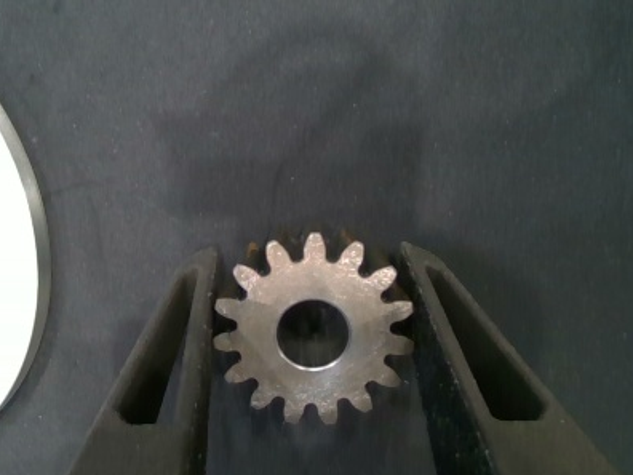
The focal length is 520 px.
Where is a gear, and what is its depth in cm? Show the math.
Position in the image: (312, 295)
Opposite edges: (310, 403), (317, 233)
Apparent span = √((317 - 310)² + (403 - 233)²) = 170 px
Real span ≈ 3.7 cm
Depth = focal length · real span / apparent span = 520 · 3.7 / 170 = 11.3 cm
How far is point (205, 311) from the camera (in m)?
0.10
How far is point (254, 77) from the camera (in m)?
0.12
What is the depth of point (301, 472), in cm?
14.6
